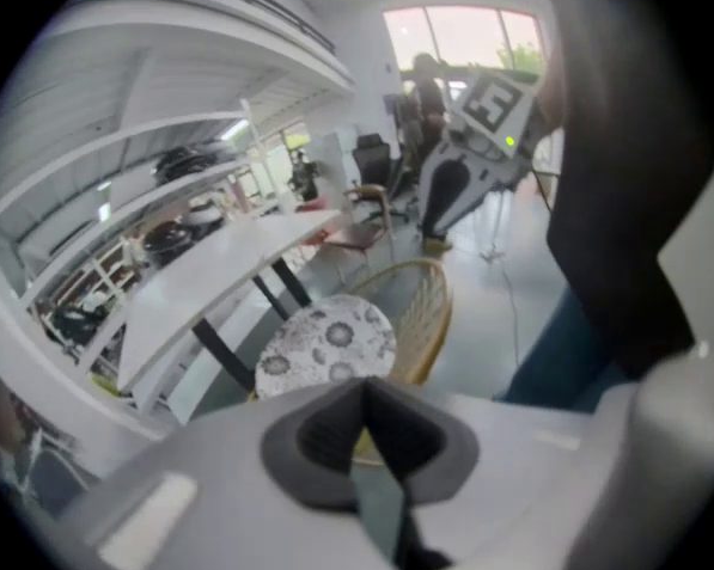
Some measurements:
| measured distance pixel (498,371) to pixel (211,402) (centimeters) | 165.8 |
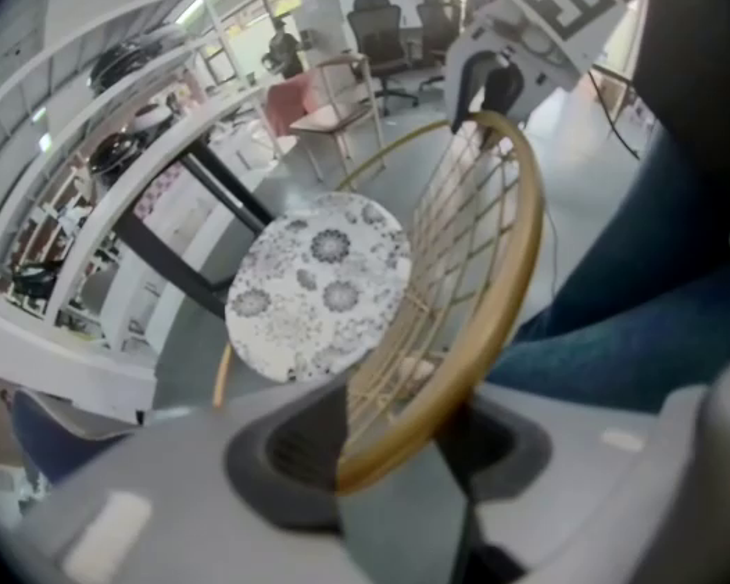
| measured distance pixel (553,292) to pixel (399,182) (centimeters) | 98.4 |
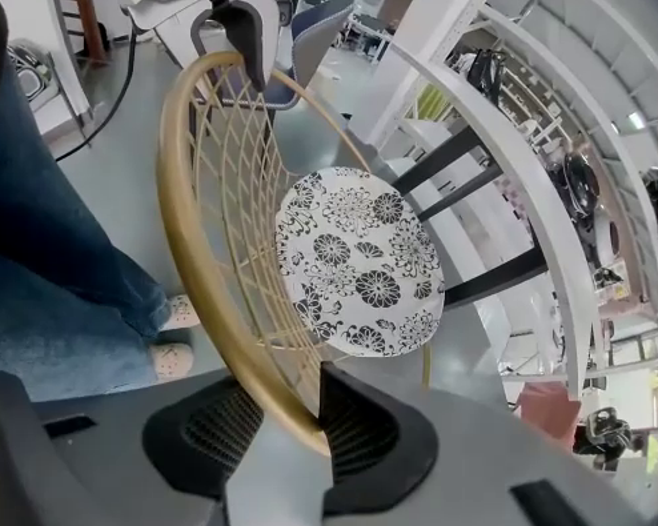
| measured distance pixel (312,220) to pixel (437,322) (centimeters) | 33.5 |
